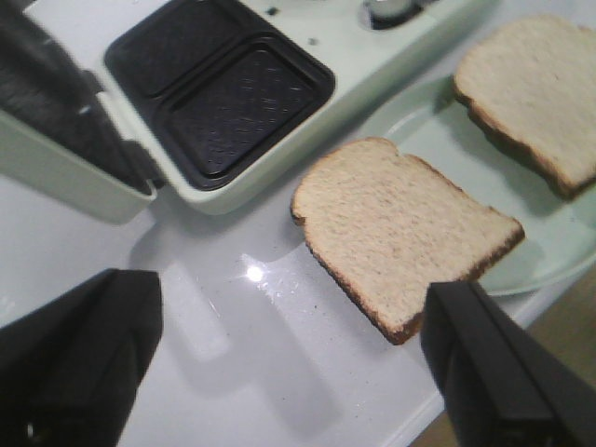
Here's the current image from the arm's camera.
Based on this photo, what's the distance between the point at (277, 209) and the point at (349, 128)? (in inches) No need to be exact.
4in.

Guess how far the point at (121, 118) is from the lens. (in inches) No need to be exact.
15in.

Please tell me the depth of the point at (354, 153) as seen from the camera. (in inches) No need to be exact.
14in.

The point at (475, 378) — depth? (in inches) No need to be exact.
3in.

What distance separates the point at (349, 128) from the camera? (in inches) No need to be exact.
16in.

